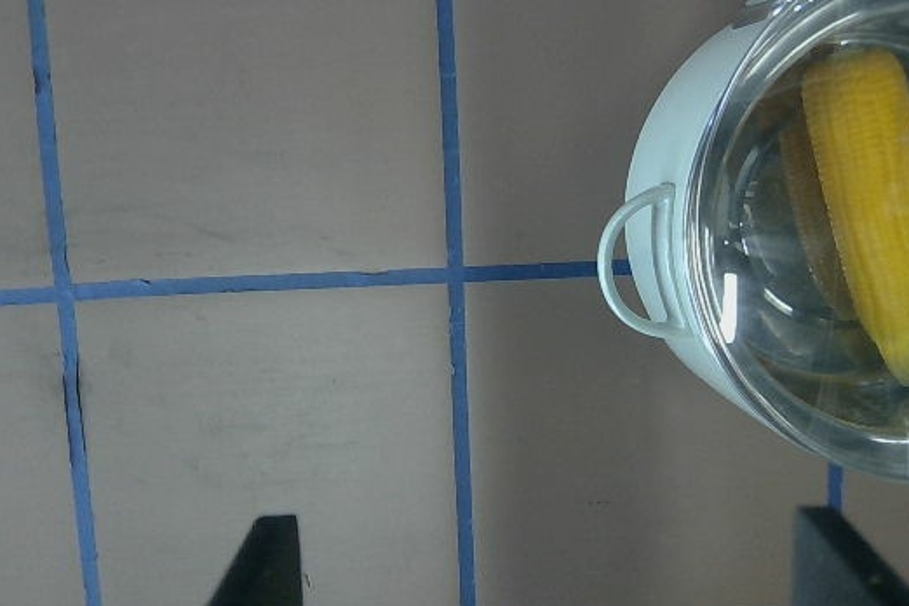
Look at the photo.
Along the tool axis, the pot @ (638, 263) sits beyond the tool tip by 275 mm.
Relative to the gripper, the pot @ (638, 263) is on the right.
